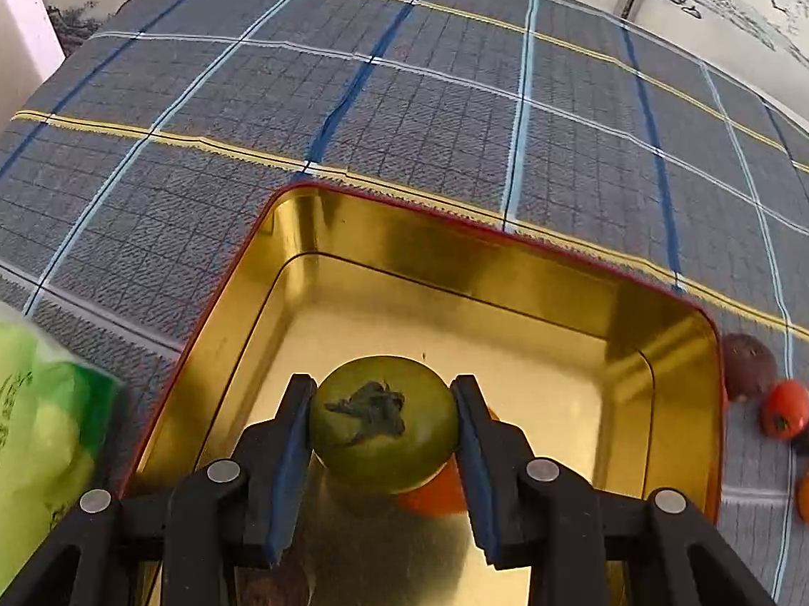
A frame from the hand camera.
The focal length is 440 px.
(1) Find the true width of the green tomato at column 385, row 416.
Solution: 3.3 centimeters
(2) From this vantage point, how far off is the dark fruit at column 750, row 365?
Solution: 15.1 centimeters
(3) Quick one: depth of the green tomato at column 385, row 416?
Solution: 9.1 centimeters
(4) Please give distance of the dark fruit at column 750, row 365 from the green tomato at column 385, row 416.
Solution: 18.2 centimeters
